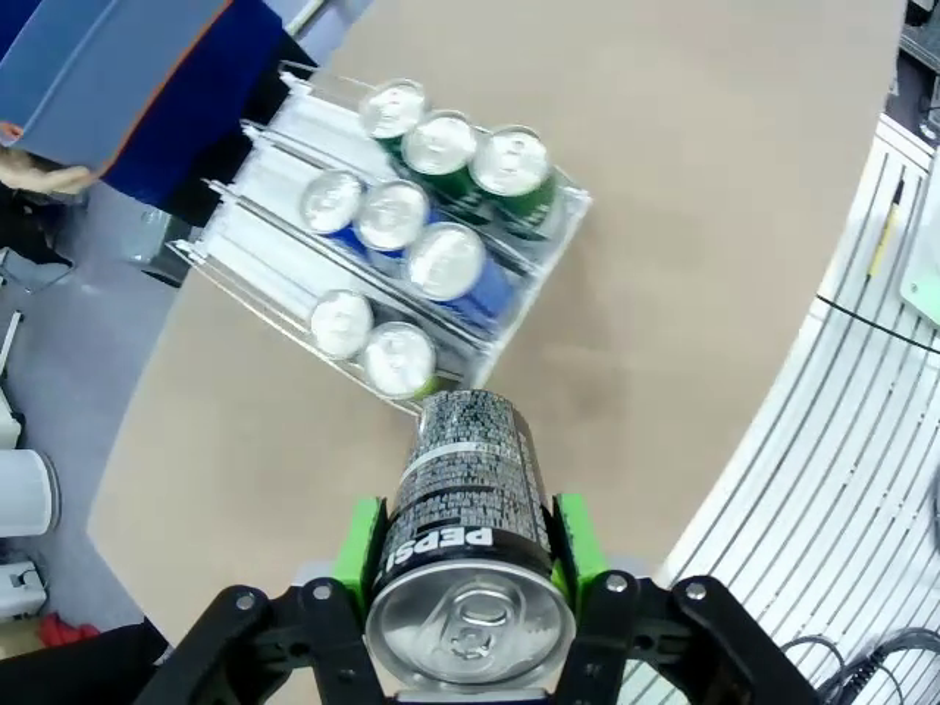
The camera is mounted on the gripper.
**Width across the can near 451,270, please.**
46 mm

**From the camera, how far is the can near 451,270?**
329 mm

